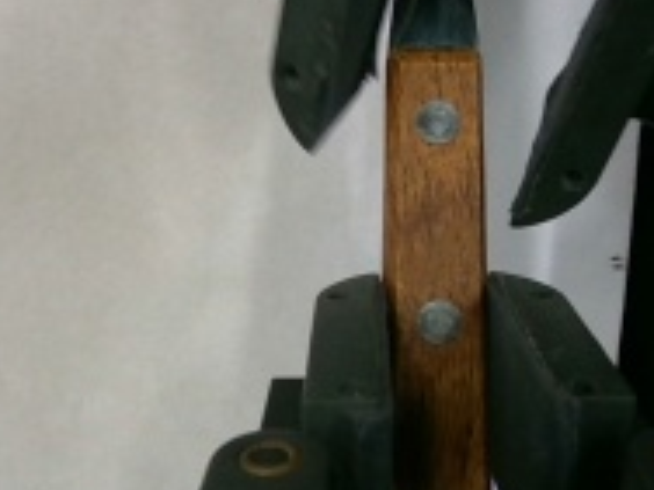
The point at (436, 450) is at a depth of 8.4 cm.
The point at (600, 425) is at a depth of 6.5 cm.
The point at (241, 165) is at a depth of 15.7 cm.
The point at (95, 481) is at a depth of 14.8 cm.
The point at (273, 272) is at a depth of 15.3 cm.
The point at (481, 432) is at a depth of 8.4 cm.
